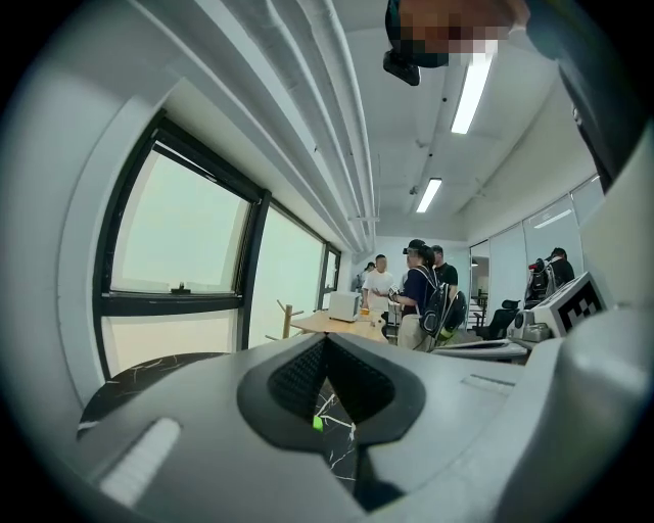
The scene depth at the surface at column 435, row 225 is 3.96 m.
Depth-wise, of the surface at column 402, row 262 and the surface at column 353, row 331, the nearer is the surface at column 353, row 331.
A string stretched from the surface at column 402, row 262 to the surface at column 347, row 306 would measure 3.23 m.
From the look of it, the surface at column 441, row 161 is 2.23 m from the camera.
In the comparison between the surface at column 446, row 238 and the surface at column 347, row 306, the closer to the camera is the surface at column 347, row 306.
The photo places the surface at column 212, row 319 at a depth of 0.86 m.
